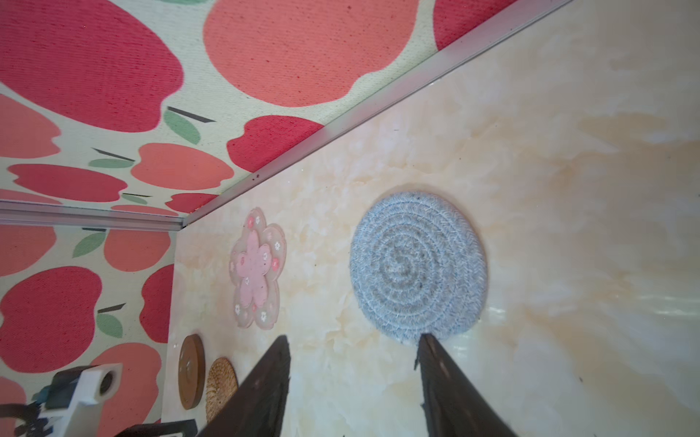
Please report the distance between the lens and the grey-blue coaster located at (418, 266). (in mm) Format: JSON

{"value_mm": 174}

Looking from the camera, how much further away is pixel (395, 106) than pixel (457, 273)? (in mm) Format: JSON

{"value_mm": 56}

Pixel (179, 322) is how far from the camera? (in mm) Format: JSON

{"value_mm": 531}

